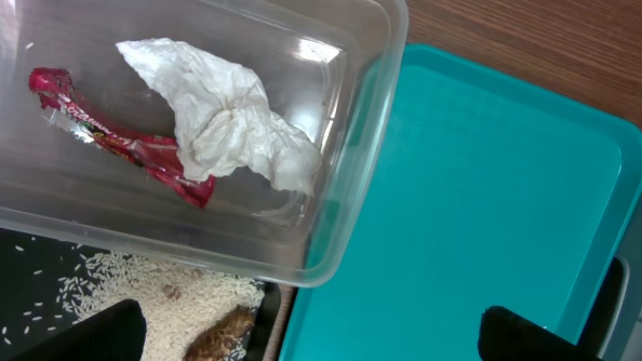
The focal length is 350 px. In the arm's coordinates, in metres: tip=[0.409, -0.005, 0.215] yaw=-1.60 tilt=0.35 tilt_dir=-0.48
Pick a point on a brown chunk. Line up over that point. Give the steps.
Brown chunk: pixel (215, 342)
Going straight down, the gripper lands at: (272, 198)
Gap right in the picture: about -0.050 m
Gap up in the picture: about -0.123 m
Picture right, in the arm's axes = (cos(yaw), sin(yaw)) = (cos(-1.60), sin(-1.60)) = (-0.029, -1.000)
Picture up, in the arm's axes = (-sin(yaw), cos(yaw)) = (1.000, -0.029)
Move = gap right * picture right + gap up * picture up = -0.050 * (-0.029, -1.000) + (-0.123) * (1.000, -0.029) = (-0.122, 0.054) m
Goal = tip + move = (0.409, -0.005) + (-0.122, 0.054) = (0.287, 0.049) m
Distance to move = sqrt((-0.122)^2 + 0.054^2) = 0.133 m
Lined up to begin with (within 0.02 m)? 0.133 >= 0.02, so no
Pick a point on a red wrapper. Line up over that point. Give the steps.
Red wrapper: pixel (150, 150)
Going straight down, the gripper lands at: (272, 198)
Gap right in the picture: about -0.090 m
Gap up in the picture: about 0.041 m
Picture right, in the arm's axes = (cos(yaw), sin(yaw)) = (cos(-1.60), sin(-1.60)) = (-0.029, -1.000)
Picture up, in the arm's axes = (-sin(yaw), cos(yaw)) = (1.000, -0.029)
Move = gap right * picture right + gap up * picture up = -0.090 * (-0.029, -1.000) + 0.041 * (1.000, -0.029) = (0.044, 0.089) m
Goal = tip + move = (0.409, -0.005) + (0.044, 0.089) = (0.453, 0.084) m
Distance to move = sqrt(0.044^2 + 0.089^2) = 0.099 m
Lined up to begin with (within 0.02 m)? 0.099 >= 0.02, so no
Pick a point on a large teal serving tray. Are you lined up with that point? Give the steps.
Large teal serving tray: pixel (512, 168)
Going straight down, the gripper lands at: (272, 198)
Gap right in the picture: about 0.232 m
Gap up in the picture: about 0.028 m
Picture right, in the arm's axes = (cos(yaw), sin(yaw)) = (cos(-1.60), sin(-1.60)) = (-0.029, -1.000)
Picture up, in the arm's axes = (-sin(yaw), cos(yaw)) = (1.000, -0.029)
Move = gap right * picture right + gap up * picture up = 0.232 * (-0.029, -1.000) + 0.028 * (1.000, -0.029) = (0.021, -0.233) m
Goal = tip + move = (0.409, -0.005) + (0.021, -0.233) = (0.430, -0.238) m
Distance to move = sqrt(0.021^2 + (-0.233)^2) = 0.234 m
Lined up (within 0.02 m)? 0.234 >= 0.02, so no
